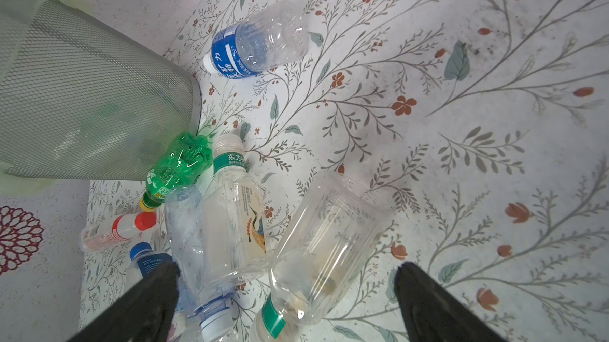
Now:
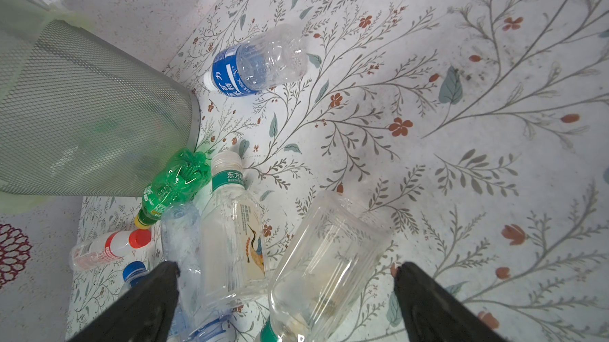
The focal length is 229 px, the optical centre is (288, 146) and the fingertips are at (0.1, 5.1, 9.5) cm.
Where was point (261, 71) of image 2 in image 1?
[261, 51]
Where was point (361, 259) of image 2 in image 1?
[360, 238]
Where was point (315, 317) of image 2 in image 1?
[314, 293]
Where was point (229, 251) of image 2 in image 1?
[231, 231]
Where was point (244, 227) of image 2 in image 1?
[245, 208]
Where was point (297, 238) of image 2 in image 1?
[296, 218]
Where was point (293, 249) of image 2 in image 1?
[292, 229]
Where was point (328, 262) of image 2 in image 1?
[328, 241]
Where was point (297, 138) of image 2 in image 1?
[298, 119]
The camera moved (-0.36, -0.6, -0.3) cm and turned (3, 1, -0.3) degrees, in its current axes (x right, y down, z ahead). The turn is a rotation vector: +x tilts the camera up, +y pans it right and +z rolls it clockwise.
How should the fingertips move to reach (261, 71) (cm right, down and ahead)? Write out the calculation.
In image 1: (261, 51)
Lens distortion: small
Corrected for the turn = (261, 51) rotated by (-3, -1, 0.3) degrees = (258, 64)
Disparity in y = 64 - 71 = -7 px, too small to triangulate
Depth: about 27.7 cm
Right of the camera: about -3.2 cm
Down from the camera: about -8.4 cm
Offset = (right, down, depth) - fingertips = (-3.2, -8.4, 27.7) - (0.1, 5.1, 9.5) = (-3.3, -13.5, 18.2) cm
Between the fingers? no
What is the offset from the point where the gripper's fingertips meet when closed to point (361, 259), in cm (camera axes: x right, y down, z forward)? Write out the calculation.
In image 1: (360, 238)
Lens distortion: small
Corrected for the turn = (360, 238) rotated by (-3, -1, 0.3) degrees = (357, 252)
Disparity in y = 252 - 259 = -7 px, too small to triangulate
Depth: about 15.8 cm
Right of the camera: about 5.0 cm
Down from the camera: about 7.3 cm
Offset = (right, down, depth) - fingertips = (5.0, 7.3, 15.8) - (0.1, 5.1, 9.5) = (4.9, 2.2, 6.3) cm
Between the fingers? no
